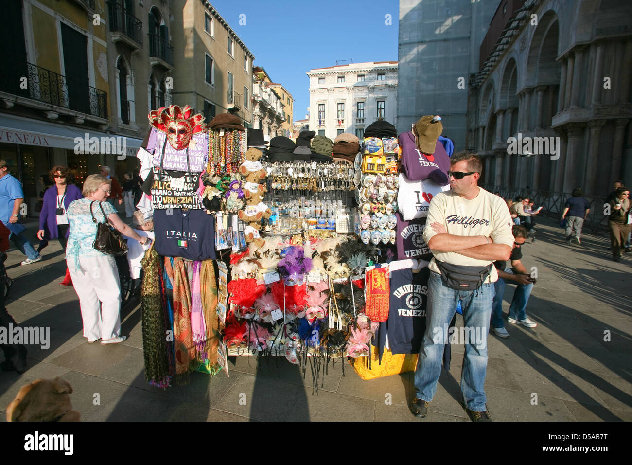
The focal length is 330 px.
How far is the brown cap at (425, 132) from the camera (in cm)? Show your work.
Opposite edges: (427, 115), (427, 154)
Real size ≈ 34.2 cm
Apparent size = 154 − 115 = 39 px
Depth = focal length × real size ÷ apparent size = 330 × 34.2 ÷ 39 = 289.4 cm
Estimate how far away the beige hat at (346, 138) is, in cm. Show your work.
Opposite edges: (333, 140), (359, 139)
Real size ≈ 38.3 cm
Apparent size = √((359 − 333)² + (140 − 139)²) = 26 px
Depth = focal length × real size ÷ apparent size = 330 × 38.3 ÷ 26 = 486.1 cm
